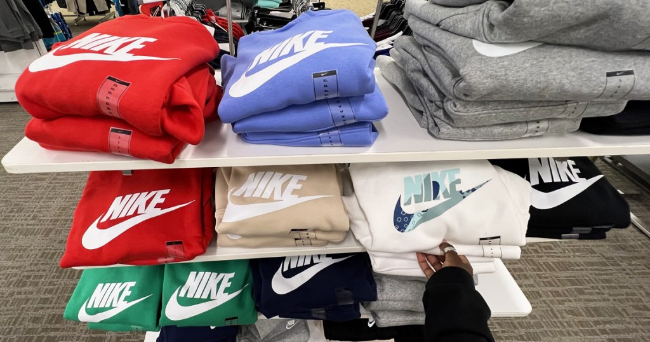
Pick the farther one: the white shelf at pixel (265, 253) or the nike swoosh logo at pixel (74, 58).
The white shelf is further away.
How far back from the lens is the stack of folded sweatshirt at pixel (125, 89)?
Approximately 614 millimetres.
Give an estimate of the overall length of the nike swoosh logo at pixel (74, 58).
About 241 millimetres.
